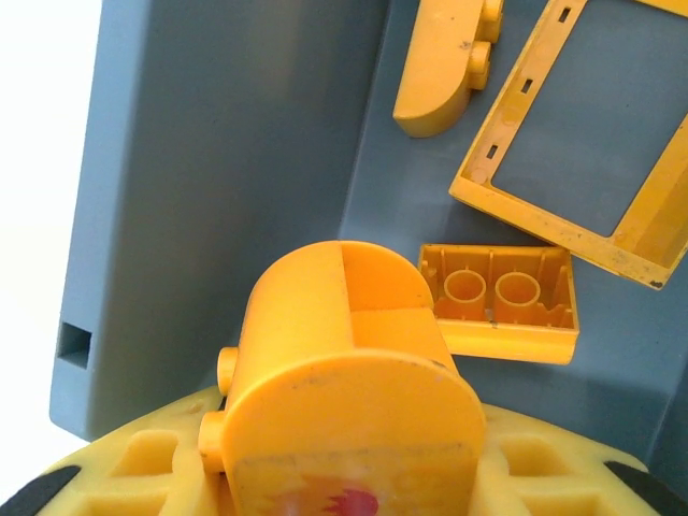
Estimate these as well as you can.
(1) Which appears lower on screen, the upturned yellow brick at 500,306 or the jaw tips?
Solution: the jaw tips
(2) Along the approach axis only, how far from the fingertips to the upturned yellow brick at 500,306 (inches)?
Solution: ~1.6 inches
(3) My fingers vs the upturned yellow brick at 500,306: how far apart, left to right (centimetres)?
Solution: right 4.9 centimetres
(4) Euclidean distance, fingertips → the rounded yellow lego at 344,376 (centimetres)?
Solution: ~4.1 centimetres
